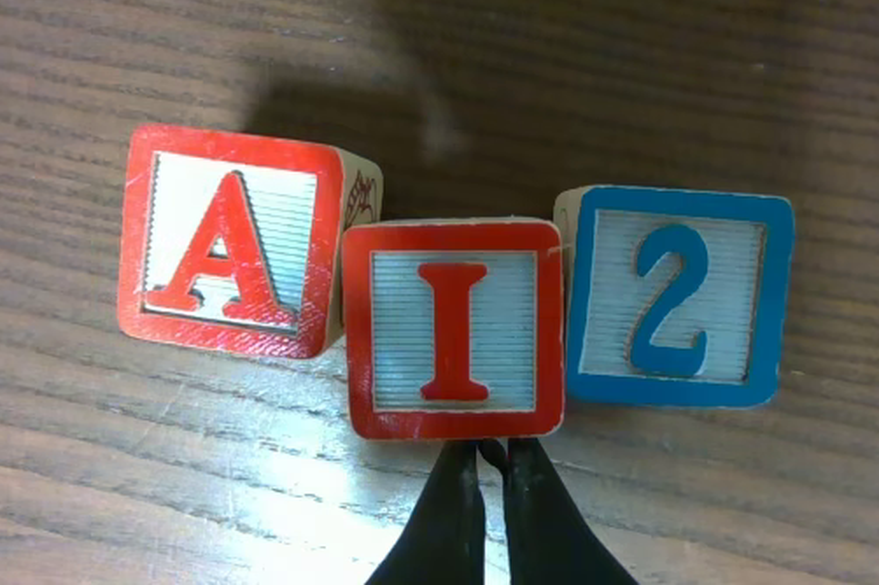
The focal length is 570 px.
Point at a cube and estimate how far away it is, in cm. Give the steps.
Location: (244, 202)
Opposite edges: (123, 228), (337, 256)
Apparent size = √((337 − 123)² + (256 − 228)²) = 216 px
Actual size ≈ 3.0 cm
Depth = focal length × actual size ÷ apparent size = 570 × 3.0 ÷ 216 = 7.9 cm
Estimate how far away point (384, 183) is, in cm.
10.6
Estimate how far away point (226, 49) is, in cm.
10.4
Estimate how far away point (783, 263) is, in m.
0.077
